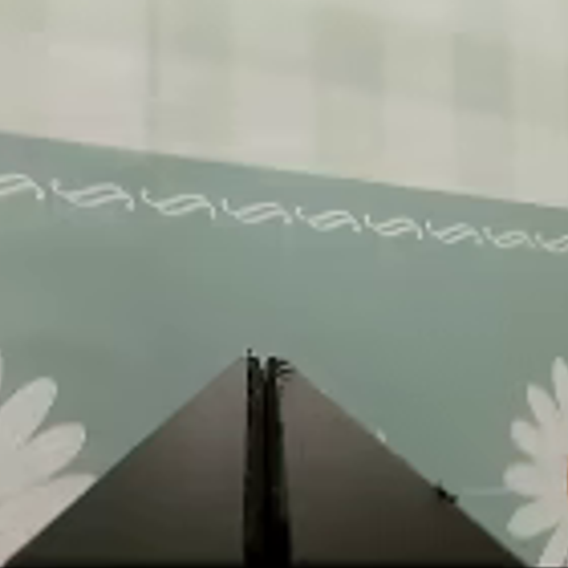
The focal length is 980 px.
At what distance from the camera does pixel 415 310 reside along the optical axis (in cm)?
43.7

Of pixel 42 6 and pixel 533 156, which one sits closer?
pixel 42 6

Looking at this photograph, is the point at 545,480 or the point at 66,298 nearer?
the point at 66,298

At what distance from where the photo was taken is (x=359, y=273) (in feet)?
1.39

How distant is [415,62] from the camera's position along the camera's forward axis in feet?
1.48

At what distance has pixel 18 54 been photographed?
0.35 meters

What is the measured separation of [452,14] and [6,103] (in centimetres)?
22.7

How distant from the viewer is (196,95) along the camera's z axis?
388 mm

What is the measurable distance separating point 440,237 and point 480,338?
5.1 centimetres

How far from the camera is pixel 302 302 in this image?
15.95 inches

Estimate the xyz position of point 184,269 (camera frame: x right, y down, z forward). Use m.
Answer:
(-0.038, -0.006, 0.378)

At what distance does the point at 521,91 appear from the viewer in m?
0.49

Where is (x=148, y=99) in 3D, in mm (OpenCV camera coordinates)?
(-53, -72, 377)

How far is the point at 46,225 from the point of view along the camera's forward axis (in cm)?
35.0

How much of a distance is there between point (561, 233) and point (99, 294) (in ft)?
0.82

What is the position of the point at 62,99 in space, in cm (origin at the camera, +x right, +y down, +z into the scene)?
(-8.2, -6.8, 35.8)

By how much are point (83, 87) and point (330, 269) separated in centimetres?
12.8

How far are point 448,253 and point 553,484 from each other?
4.85 inches

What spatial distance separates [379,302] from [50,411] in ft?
0.50

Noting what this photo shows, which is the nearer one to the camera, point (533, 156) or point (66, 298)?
point (66, 298)

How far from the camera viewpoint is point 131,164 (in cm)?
37.0
